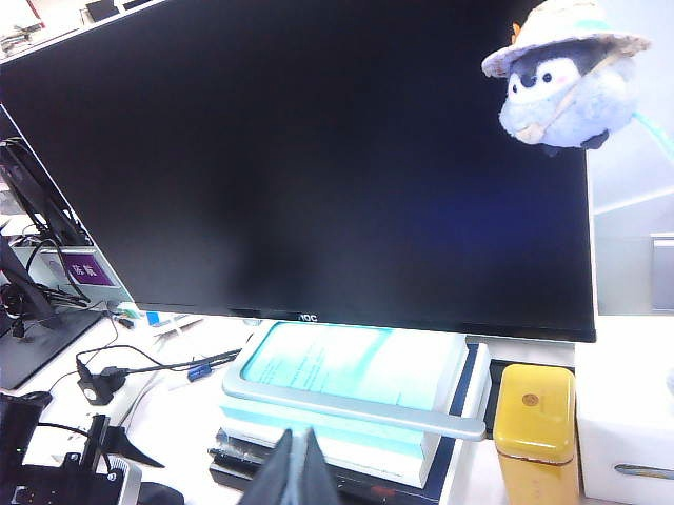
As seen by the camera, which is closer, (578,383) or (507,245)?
(507,245)

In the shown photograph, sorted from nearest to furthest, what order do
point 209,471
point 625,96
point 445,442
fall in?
point 625,96, point 445,442, point 209,471

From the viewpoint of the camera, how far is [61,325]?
40.85 inches

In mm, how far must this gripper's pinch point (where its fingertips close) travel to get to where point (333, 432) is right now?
430

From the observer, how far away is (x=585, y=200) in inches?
12.11

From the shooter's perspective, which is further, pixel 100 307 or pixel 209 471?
pixel 100 307

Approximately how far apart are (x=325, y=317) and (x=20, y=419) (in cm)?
30.4

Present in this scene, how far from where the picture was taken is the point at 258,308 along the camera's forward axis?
524 millimetres

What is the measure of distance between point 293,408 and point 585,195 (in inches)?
14.47

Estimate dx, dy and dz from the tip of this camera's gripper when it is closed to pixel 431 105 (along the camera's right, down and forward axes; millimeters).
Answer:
(65, -130, 212)

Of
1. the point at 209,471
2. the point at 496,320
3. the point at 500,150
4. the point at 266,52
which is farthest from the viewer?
the point at 209,471

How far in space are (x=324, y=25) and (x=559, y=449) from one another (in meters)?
0.350

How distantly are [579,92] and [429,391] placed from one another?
0.347 m

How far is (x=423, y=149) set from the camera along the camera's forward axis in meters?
0.328

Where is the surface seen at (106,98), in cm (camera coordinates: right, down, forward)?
(-20.5, -13.3, 41.9)

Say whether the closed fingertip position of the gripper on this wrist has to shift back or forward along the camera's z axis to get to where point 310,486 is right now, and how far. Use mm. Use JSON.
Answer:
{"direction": "back", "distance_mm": 18}

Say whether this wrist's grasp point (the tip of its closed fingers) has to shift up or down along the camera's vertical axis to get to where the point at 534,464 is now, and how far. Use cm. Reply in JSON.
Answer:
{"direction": "down", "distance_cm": 13.4}

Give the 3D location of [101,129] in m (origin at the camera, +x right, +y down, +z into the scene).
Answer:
(-0.224, -0.112, 0.447)

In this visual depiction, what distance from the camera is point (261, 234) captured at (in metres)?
0.447

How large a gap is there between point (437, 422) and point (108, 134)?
0.408 meters

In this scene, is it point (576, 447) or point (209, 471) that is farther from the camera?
point (209, 471)

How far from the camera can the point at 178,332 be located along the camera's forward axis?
0.889 meters

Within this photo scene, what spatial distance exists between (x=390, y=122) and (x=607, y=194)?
338mm

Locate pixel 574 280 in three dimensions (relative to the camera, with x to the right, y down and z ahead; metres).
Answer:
(0.167, 0.021, 0.347)

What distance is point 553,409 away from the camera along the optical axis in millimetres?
391

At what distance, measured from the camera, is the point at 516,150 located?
0.304 m

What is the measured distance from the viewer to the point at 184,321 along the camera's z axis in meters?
0.895
